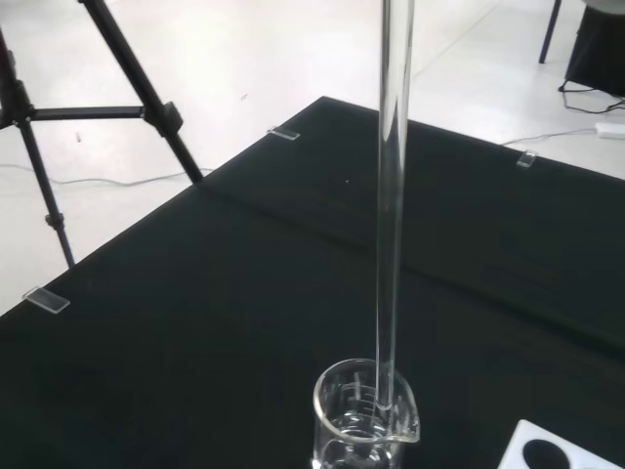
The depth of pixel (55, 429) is 48.1 cm.
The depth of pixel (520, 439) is 39.4 cm.
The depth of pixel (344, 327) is 57.8 cm.
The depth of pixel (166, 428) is 48.5 cm.
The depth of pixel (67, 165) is 216.3 cm.
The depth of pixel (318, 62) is 307.0 cm.
